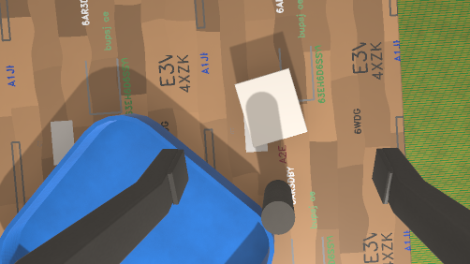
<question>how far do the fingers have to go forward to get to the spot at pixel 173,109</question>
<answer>It's 9.5 in.</answer>
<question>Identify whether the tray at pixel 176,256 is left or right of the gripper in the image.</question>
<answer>Hmm, left.</answer>
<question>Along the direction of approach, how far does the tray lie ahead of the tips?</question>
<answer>It's 6.3 in.</answer>
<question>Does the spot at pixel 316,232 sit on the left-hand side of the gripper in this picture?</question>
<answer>no</answer>
